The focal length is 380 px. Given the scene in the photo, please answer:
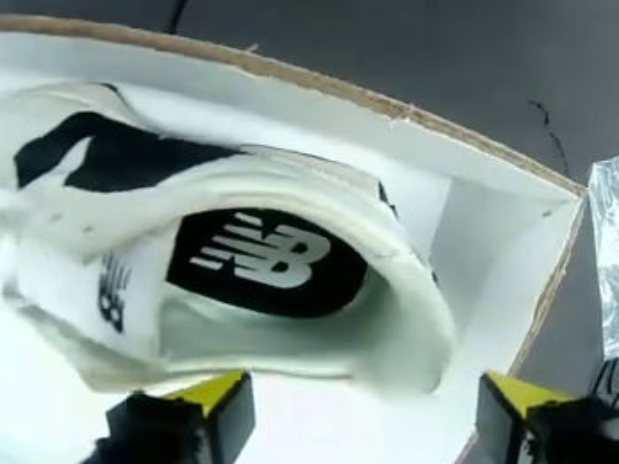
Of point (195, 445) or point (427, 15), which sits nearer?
point (195, 445)

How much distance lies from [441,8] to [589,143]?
156 mm

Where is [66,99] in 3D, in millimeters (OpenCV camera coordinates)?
(-111, -59, 136)

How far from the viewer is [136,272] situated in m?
0.103

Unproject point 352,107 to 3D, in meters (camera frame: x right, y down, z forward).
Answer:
(0.011, -0.035, 0.102)

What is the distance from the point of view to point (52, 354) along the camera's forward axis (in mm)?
109

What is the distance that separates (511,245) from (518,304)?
2.9cm

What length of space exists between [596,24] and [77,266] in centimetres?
35.3

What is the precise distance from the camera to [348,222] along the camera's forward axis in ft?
0.366

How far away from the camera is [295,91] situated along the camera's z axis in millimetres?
100

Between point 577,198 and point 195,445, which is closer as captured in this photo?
point 195,445

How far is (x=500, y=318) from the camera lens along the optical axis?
0.499 ft

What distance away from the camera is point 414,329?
12.3cm

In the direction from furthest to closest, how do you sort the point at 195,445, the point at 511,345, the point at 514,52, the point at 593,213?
the point at 593,213 → the point at 514,52 → the point at 511,345 → the point at 195,445

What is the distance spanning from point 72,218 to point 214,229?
0.242 feet

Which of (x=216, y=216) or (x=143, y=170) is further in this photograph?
(x=216, y=216)

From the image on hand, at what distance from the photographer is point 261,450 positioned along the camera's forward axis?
254 millimetres

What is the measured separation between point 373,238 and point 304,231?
0.059 meters

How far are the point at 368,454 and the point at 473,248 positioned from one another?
172 millimetres

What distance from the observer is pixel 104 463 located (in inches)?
2.19

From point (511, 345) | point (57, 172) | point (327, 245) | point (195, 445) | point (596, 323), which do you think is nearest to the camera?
point (195, 445)

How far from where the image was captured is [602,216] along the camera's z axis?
23.9 cm

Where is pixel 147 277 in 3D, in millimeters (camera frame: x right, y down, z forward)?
(-48, 13, 104)
